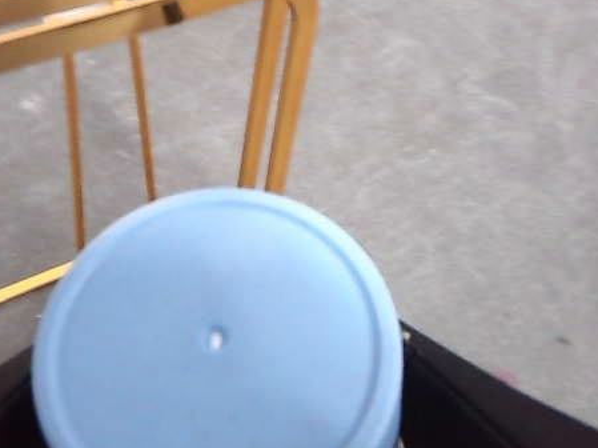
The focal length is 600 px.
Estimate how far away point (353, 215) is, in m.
0.307
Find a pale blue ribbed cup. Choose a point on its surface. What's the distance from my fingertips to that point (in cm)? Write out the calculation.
Where the fingertips would meet: at (231, 340), depth ≈ 13.3 cm
Pale blue ribbed cup: at (217, 354), depth ≈ 9.0 cm
Forward = object depth - fingertip depth = 9.0 - 13.3 = -4.3 cm
Right of the fingertips ≈ -0.2 cm
Down from the fingertips ≈ -0.7 cm
Straight-line distance = √(forward² + right² + down²) = √((-4.3)² + (-0.2)² + (-0.7)²) = 4.4 cm
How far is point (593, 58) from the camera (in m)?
0.397
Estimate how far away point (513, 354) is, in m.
0.263
